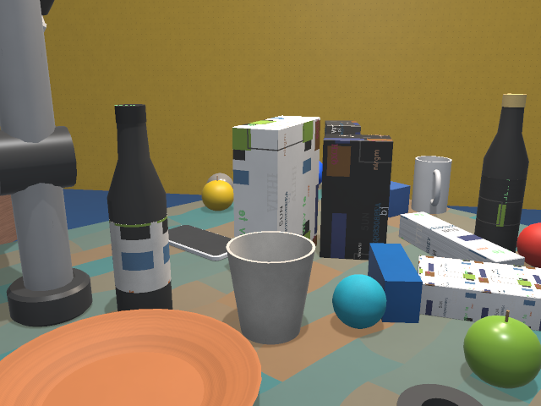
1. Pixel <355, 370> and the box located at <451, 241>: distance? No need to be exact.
About 12 inches, straight-line.
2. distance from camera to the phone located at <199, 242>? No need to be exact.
Maybe 29 inches.
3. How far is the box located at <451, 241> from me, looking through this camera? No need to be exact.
That's 26 inches.
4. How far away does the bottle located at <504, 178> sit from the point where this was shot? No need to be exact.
It's 27 inches away.
